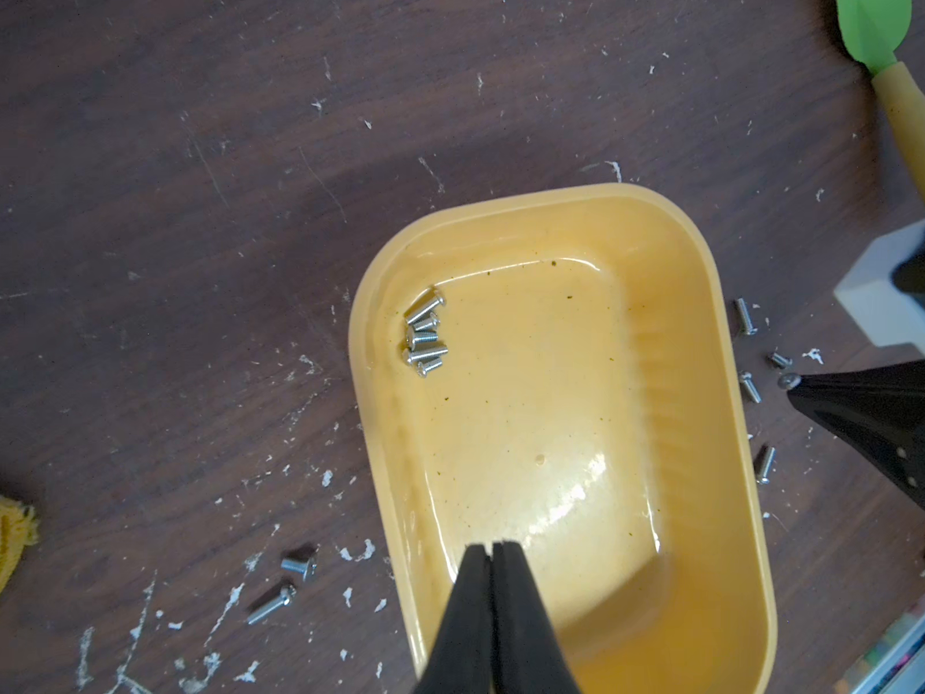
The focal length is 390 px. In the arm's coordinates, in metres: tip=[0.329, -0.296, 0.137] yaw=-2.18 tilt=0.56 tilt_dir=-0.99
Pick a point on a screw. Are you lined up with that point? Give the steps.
Screw: pixel (285, 596)
Spot straight below the gripper: (434, 450)
Gap right in the image ≈ -0.074 m
Gap up in the image ≈ -0.063 m
Image right, in the arm's axes = (cos(yaw), sin(yaw)) = (cos(-2.18), sin(-2.18)) = (-0.572, -0.820)
Image up, in the arm's axes = (-sin(yaw), cos(yaw)) = (0.820, -0.572)
Move = gap right × image right + gap up × image up = -0.074 × (-0.572, -0.820) + (-0.063) × (0.820, -0.572) = (-0.009, 0.097) m
Goal = tip + move = (0.329, -0.296) + (-0.009, 0.097) = (0.320, -0.199) m
Distance to move = √((-0.009)² + 0.097²) = 0.097 m
Lined up (within 0.02 m)? 0.097 ≥ 0.02, so no
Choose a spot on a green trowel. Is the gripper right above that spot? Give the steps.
Green trowel: pixel (902, 102)
Spot straight below the gripper: (434, 450)
Gap right in the image ≈ 0.320 m
Gap up in the image ≈ 0.212 m
Image right, in the arm's axes = (cos(yaw), sin(yaw)) = (cos(-2.18), sin(-2.18)) = (-0.572, -0.820)
Image up, in the arm's axes = (-sin(yaw), cos(yaw)) = (0.820, -0.572)
Move = gap right × image right + gap up × image up = 0.320 × (-0.572, -0.820) + 0.212 × (0.820, -0.572) = (-0.009, -0.384) m
Goal = tip + move = (0.329, -0.296) + (-0.009, -0.384) = (0.320, -0.680) m
Distance to move = √((-0.009)² + (-0.384)²) = 0.384 m
Lined up (within 0.02 m)? 0.384 ≥ 0.02, so no
